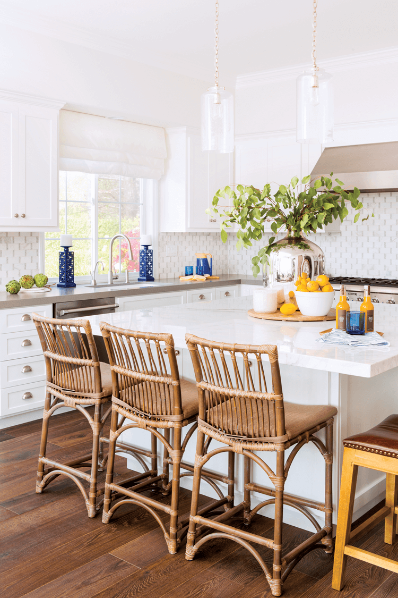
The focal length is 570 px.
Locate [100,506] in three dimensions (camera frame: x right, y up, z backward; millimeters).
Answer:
(-476, -996, -2723)

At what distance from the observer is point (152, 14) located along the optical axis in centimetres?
406

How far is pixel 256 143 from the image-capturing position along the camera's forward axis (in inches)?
230

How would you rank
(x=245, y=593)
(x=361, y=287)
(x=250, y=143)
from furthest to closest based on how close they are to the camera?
(x=250, y=143) > (x=361, y=287) > (x=245, y=593)

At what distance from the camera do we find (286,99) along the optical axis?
5.61 metres

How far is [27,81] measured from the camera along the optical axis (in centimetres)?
412

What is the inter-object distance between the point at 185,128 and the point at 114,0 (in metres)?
1.81

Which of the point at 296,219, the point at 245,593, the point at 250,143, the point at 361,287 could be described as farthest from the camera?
the point at 250,143

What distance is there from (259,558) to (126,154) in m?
4.01

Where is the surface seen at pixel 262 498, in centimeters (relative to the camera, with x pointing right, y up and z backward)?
(30, -93, -265)

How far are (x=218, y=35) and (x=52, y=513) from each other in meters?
3.64

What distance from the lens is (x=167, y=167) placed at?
5707 millimetres

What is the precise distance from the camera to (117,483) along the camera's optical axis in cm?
293

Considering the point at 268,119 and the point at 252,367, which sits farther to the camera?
the point at 268,119

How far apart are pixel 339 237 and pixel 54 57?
122 inches

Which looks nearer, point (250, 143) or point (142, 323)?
point (142, 323)

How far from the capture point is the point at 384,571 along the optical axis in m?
2.24

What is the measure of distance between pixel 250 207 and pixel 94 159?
7.71 ft

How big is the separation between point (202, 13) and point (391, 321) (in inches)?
104

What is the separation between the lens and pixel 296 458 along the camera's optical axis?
250 centimetres

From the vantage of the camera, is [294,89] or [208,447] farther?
[294,89]

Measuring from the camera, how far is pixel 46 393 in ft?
9.26

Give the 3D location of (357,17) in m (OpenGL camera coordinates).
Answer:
(1.16, 2.06, -4.14)
